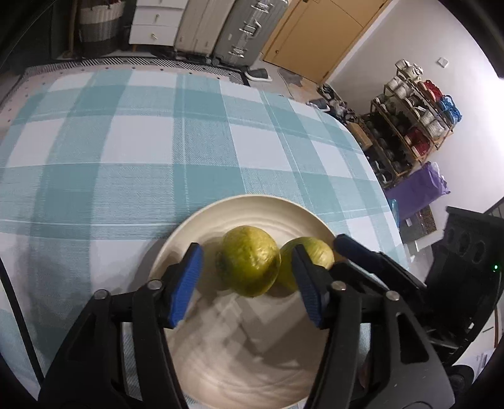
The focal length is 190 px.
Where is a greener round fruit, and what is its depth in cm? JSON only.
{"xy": [249, 254], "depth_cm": 11.5}
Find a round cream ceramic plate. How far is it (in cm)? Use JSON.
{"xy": [238, 351], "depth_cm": 11.9}
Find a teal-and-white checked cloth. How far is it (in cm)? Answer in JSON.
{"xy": [109, 156], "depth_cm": 15.3}
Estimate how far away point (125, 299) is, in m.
0.066
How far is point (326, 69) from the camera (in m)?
1.867
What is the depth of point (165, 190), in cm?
16.6
